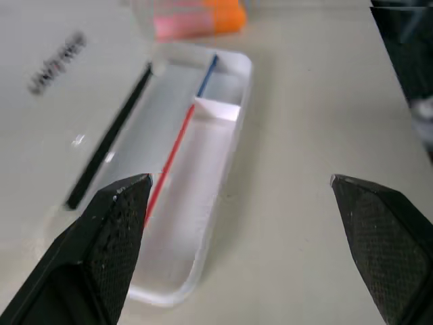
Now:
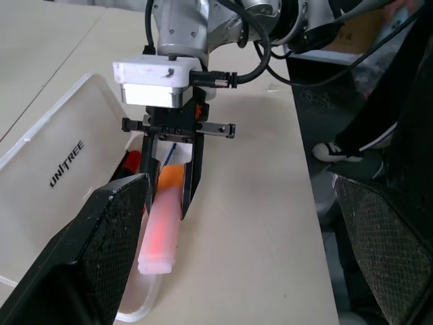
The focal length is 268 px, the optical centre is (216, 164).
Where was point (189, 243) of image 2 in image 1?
[246, 190]
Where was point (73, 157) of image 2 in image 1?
[70, 55]
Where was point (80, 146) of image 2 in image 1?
[80, 41]
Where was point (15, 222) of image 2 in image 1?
out of view
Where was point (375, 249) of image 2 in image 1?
on the gripper
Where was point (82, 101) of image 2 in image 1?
out of view
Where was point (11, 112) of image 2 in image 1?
out of view
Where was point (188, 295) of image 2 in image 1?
[251, 265]
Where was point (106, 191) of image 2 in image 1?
on the gripper
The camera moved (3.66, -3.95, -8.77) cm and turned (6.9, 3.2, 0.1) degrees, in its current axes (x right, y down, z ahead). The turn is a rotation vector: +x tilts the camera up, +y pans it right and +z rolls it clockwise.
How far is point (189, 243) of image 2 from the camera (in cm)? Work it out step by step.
Same point in image 1: (246, 190)
Lens distortion: small
Without the rotation = (246, 190) rotated by (-6.9, -3.2, -0.1) degrees = (231, 223)
Parallax in x = 231 - 189 = 42 px
Pixels from centre = 231 - 216 = 15 px
Depth = (focal length · move right - pixels from centre · move ahead) / parallax = (268 · 3.66 - 15 · (-8.77)) / 42 = (980.88 - (-131.55)) / 42 = 1112.43 / 42 = 26.5 cm
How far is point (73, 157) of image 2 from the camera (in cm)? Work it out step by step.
Same point in image 1: (70, 55)
Lens distortion: small
Without the rotation = (70, 55) rotated by (-6.9, -3.2, -0.1) degrees = (56, 88)
Parallax in y = 88 - 157 = -69 px
Pixels from centre = 88 - 164 = -76 px
Depth = (focal length · move down - pixels from centre · move ahead) / parallax = (268 · (-3.95) - (-76) · (-8.77)) / (-69) = (-1058.6 - 666.52) / (-69) = -1725.12 / (-69) = 25.0 cm
